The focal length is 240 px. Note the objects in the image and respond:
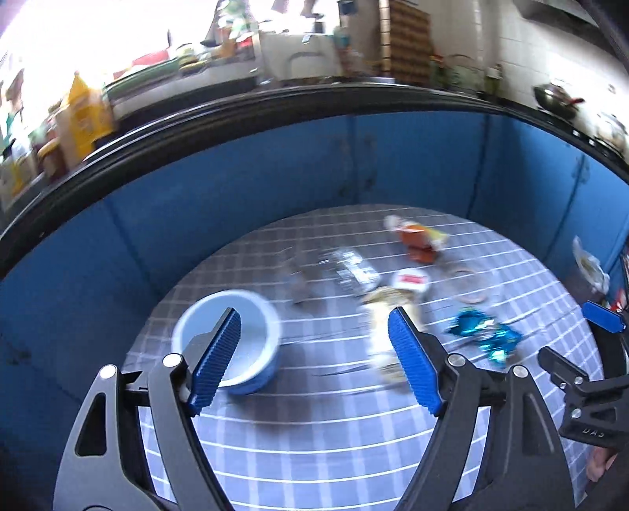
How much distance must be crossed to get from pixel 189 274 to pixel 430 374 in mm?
306

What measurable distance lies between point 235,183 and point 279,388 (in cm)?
25.2

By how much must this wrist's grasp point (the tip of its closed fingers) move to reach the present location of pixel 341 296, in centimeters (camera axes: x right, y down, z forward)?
(2.9, 1.2, 12.2)

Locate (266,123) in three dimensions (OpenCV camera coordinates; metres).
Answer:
(-0.062, -0.168, 0.280)

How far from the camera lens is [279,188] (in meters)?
0.35

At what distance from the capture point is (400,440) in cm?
13.6

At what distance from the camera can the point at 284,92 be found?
12.10 inches

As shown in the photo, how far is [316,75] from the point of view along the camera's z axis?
68.5 cm

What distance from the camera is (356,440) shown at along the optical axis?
142mm

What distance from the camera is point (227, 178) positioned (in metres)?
0.29

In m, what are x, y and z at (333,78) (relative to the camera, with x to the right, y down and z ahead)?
(0.070, -0.628, 0.713)

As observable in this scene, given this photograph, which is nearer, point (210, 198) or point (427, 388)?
point (427, 388)

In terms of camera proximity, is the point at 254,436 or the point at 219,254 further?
the point at 219,254

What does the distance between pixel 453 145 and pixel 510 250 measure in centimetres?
44.7

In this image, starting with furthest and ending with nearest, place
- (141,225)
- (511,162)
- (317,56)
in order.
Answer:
(511,162)
(317,56)
(141,225)

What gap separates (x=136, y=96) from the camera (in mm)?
469

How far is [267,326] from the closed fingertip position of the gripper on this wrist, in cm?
5.9

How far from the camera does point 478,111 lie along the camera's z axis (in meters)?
0.58

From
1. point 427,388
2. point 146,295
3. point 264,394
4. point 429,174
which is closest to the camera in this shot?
point 427,388

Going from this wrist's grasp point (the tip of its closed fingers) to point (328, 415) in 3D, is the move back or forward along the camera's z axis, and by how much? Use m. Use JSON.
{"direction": "forward", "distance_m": 0.030}

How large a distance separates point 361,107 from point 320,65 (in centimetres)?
52.9

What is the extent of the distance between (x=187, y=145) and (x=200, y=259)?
0.16 metres

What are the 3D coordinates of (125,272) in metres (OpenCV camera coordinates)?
(-0.257, 0.027, 0.257)

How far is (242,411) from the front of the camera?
16.4 cm

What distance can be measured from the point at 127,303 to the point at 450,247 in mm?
470

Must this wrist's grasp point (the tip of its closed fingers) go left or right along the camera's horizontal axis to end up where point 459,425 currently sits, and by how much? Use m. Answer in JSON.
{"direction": "right", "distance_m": 0.037}

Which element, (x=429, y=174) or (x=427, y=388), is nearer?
(x=427, y=388)
